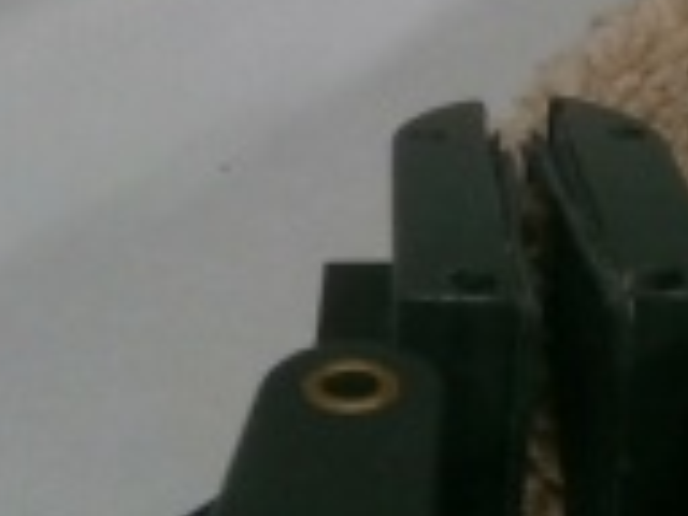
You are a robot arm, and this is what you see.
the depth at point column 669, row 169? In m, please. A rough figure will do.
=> Roughly 0.09 m from the viewpoint.
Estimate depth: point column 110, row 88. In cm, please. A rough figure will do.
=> Its depth is about 15 cm.
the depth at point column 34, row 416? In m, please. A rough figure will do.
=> 0.13 m or so.
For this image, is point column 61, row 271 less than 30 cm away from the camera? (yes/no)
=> yes
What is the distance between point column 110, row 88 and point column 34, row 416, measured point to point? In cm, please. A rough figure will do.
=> 4 cm or so.
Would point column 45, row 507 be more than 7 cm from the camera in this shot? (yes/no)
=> yes
